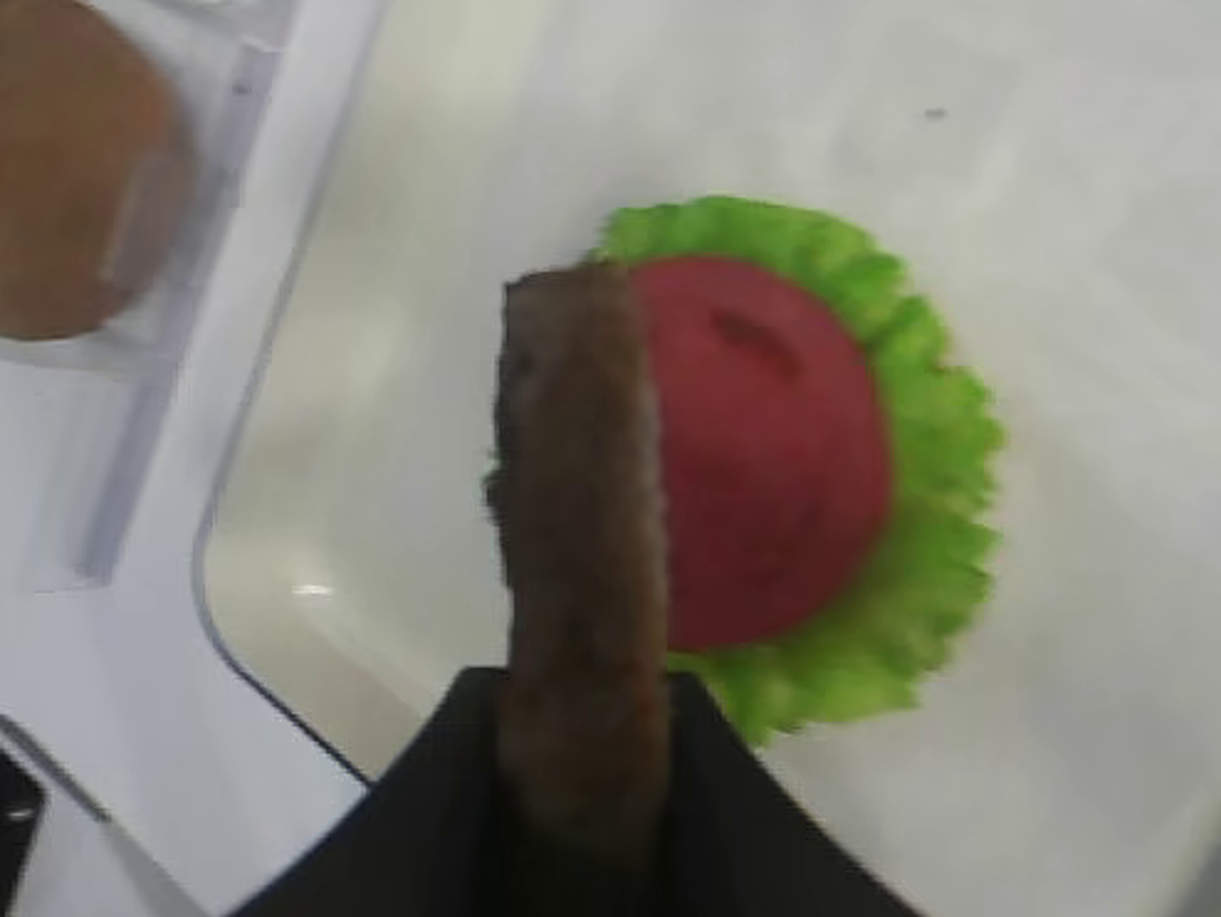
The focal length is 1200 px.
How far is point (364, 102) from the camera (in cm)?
29.4
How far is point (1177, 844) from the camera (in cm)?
23.3
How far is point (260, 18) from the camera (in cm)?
33.8
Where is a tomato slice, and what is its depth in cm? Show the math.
Position in the image: (772, 423)
Opposite edges: (751, 262), (788, 628)
Size in the image = √((788 − 751)² + (628 − 262)²) = 368 px
Actual size ≈ 7.4 cm
Distance = focal length × actual size ÷ size in the image = 1200 × 7.4 ÷ 368 = 24.1 cm
